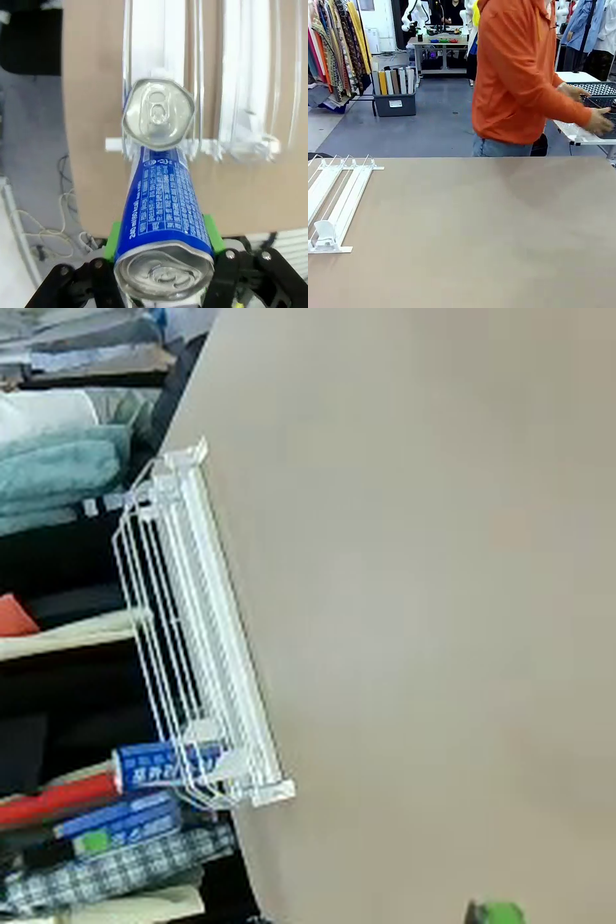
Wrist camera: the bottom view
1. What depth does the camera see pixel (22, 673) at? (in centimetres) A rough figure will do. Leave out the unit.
202
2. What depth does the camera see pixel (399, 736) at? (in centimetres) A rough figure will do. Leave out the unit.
74
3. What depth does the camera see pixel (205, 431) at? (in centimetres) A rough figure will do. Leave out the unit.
117
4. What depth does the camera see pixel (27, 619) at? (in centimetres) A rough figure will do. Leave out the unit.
206
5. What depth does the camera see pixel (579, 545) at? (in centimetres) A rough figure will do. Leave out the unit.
47
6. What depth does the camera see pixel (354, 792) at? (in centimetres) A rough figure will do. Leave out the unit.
87
